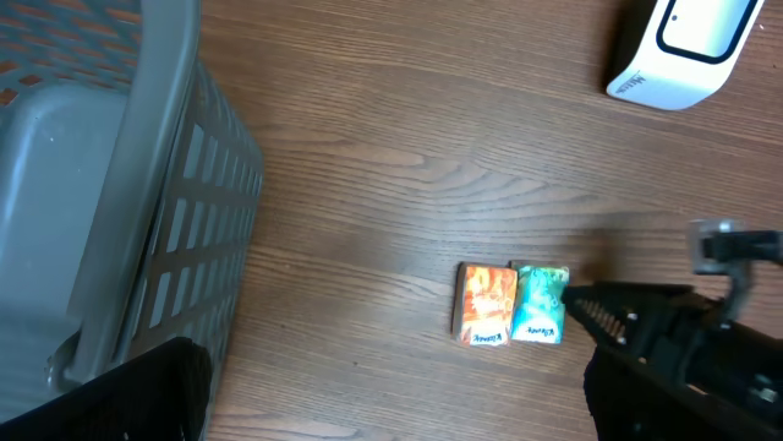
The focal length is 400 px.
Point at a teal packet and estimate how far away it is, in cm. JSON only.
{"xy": [540, 308], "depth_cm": 37.6}
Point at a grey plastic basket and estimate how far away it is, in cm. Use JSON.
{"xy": [131, 153], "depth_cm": 11.5}
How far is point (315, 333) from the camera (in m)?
0.400
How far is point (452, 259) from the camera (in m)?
0.407
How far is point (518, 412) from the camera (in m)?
0.407
